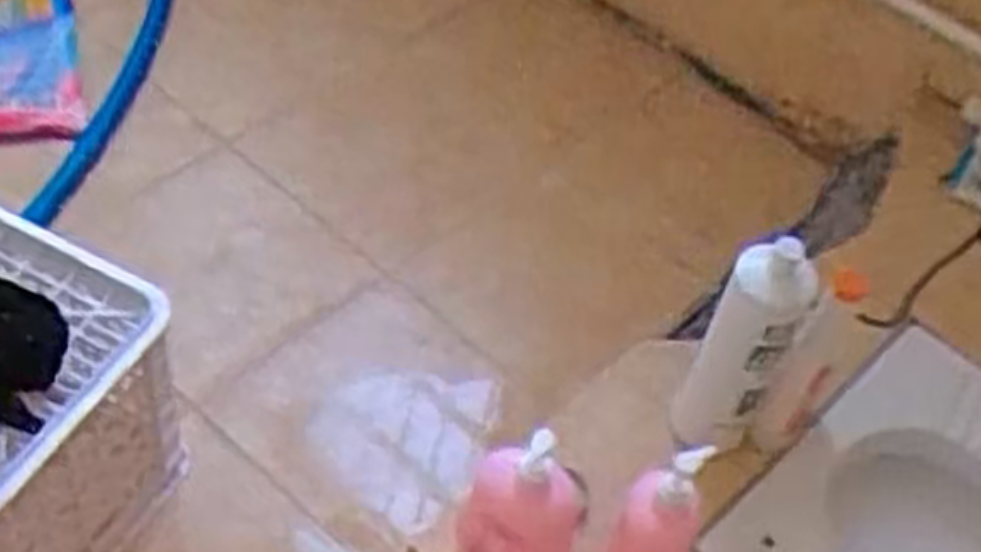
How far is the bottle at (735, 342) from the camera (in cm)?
124.7
